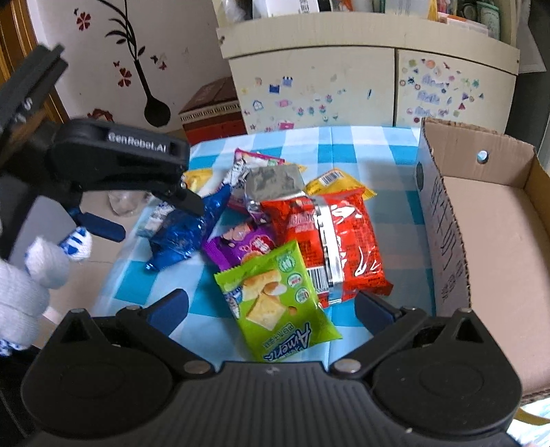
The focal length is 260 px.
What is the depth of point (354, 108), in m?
0.37
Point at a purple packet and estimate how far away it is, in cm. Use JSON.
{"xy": [247, 241], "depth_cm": 22.7}
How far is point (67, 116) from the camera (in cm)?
81.2
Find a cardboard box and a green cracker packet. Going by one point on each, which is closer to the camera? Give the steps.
Cardboard box: pixel (485, 210), depth ~ 21.9 cm
Green cracker packet: pixel (270, 295), depth ~ 17.7 cm
Depths: 17.7 < 21.9
Closer to the camera: green cracker packet
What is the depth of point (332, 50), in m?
0.30
